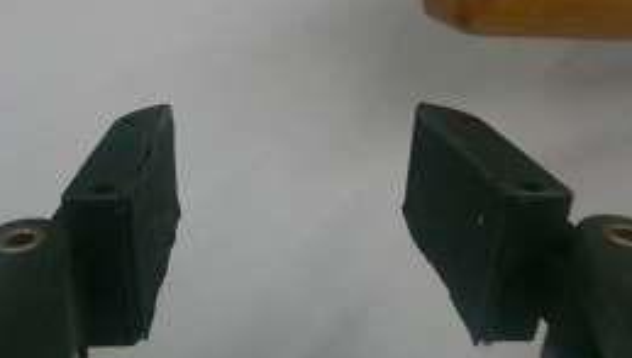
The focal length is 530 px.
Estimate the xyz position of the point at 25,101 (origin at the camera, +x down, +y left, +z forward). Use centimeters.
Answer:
(-3.3, 12.3, 21.2)

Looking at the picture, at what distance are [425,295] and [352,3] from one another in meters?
0.166

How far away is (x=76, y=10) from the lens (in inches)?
10.15

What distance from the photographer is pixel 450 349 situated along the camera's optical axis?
0.513 feet

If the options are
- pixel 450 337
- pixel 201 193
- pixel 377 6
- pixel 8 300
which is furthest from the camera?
pixel 377 6

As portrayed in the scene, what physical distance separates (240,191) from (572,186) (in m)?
0.120

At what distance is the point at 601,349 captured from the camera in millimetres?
69

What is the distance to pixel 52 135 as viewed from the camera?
0.658 ft

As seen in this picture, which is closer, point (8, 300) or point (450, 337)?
point (8, 300)

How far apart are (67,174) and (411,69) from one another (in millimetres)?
152

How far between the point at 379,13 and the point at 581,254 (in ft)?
0.703

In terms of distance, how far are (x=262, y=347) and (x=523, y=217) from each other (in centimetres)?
9.5

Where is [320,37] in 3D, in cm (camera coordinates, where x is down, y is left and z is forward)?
(-6.8, -0.2, 25.3)

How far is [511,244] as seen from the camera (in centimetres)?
8.3

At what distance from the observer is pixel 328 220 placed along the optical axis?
0.604 feet

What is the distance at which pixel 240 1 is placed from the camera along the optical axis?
27.1 centimetres

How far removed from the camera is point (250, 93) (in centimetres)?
22.4

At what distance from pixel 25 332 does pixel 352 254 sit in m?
0.127

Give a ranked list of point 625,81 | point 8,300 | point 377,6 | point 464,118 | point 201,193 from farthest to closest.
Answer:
point 377,6 → point 625,81 → point 201,193 → point 464,118 → point 8,300

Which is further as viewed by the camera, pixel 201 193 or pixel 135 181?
pixel 201 193

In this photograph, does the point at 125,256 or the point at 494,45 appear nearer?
the point at 125,256

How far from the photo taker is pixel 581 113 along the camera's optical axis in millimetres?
228

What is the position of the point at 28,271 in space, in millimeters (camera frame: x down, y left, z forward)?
(12, 37, 65)
